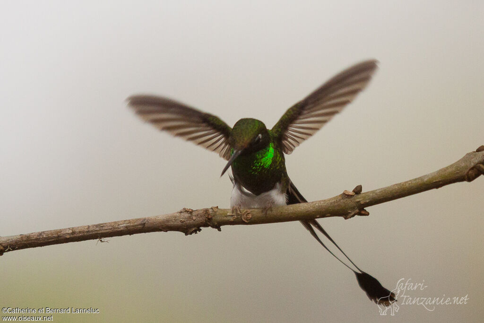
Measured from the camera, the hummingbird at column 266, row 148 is 10.0 in away.
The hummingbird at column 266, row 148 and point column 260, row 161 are 0.2 in apart.
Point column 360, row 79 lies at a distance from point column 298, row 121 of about 1.3 in.
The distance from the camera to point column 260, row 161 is 10.0 in.
